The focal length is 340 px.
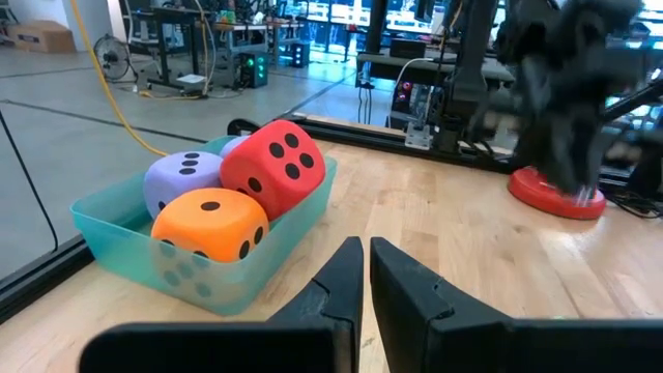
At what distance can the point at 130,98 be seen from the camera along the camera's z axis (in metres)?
3.584

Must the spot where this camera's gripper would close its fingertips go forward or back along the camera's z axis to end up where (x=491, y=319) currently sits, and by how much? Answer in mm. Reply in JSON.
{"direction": "back", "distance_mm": 53}

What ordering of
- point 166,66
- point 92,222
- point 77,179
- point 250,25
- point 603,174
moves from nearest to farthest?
1. point 92,222
2. point 603,174
3. point 77,179
4. point 166,66
5. point 250,25

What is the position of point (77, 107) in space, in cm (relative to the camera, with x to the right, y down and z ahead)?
(-245.6, -78.9, 317.3)

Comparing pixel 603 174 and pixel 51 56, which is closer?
pixel 603 174

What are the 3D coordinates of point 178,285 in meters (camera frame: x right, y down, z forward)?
(-0.136, 0.083, 0.291)

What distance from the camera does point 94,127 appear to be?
2.750m

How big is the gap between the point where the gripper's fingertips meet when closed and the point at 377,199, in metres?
0.408

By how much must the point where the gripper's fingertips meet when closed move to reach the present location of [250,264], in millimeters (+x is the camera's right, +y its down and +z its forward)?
(-80, 43, 170)

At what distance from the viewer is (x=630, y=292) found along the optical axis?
37.4 cm

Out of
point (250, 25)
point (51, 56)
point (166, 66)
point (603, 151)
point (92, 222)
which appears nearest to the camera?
point (92, 222)

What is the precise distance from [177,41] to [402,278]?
4.866 meters

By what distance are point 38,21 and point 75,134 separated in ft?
12.797

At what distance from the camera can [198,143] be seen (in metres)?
2.661

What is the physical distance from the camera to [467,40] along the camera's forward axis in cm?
59.6

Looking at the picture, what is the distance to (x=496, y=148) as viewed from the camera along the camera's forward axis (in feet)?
2.454

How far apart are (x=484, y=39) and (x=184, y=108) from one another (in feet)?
11.324

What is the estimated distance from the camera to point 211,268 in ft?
0.852

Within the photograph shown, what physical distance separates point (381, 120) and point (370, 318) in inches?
118.17

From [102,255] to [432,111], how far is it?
0.616m

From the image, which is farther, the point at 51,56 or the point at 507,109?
the point at 51,56

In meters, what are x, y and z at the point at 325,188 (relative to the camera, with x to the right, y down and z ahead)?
(-0.011, -0.002, 0.427)

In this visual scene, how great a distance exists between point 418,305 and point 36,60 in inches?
257.59

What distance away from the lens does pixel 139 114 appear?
3175 millimetres

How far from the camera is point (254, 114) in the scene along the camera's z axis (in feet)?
11.357

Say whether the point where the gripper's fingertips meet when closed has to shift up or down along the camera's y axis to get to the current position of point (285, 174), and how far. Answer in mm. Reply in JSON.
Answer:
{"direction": "up", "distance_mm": 34}
